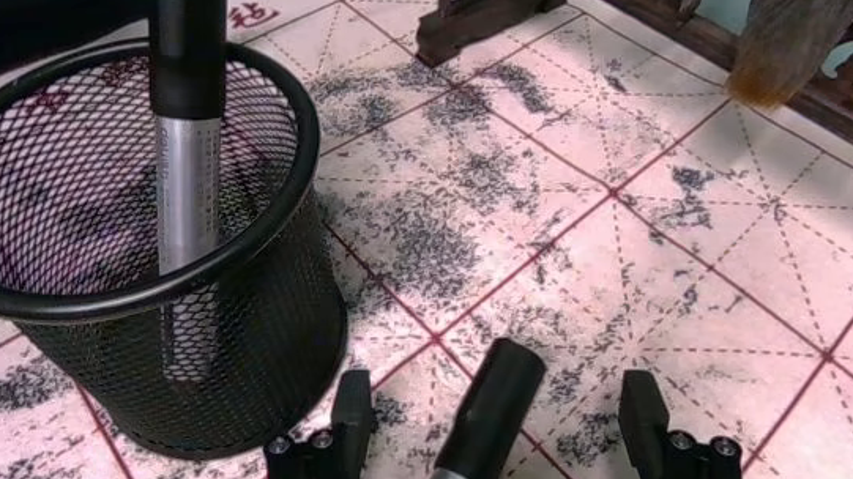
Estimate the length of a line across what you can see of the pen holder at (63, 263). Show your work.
Real span ≈ 12.2 cm
Edge pixels: (118, 43), (177, 456)
Apparent span = √((177 − 118)² + (456 − 43)²) = 417 px
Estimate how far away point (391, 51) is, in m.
0.324
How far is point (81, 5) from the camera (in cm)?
34.0
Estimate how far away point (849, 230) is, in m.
0.257
